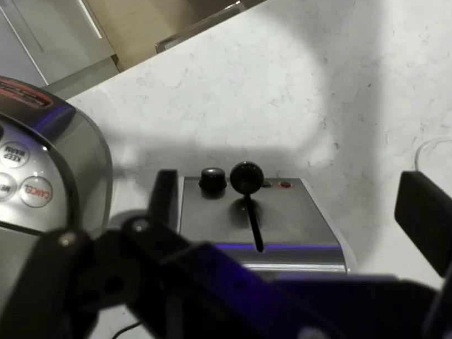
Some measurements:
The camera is 17.6 inches above the countertop.
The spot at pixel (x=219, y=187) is 2.1 inches above the countertop.
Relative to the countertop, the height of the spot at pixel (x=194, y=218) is 4.2 inches.
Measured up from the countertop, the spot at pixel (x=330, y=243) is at 6.0 inches.
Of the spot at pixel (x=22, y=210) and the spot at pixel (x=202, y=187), the spot at pixel (x=22, y=210) is higher.
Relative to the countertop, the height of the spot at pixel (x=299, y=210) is 3.9 inches.
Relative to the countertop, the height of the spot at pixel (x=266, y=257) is 6.6 inches.
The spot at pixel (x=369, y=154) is 0.0 inches above the countertop.
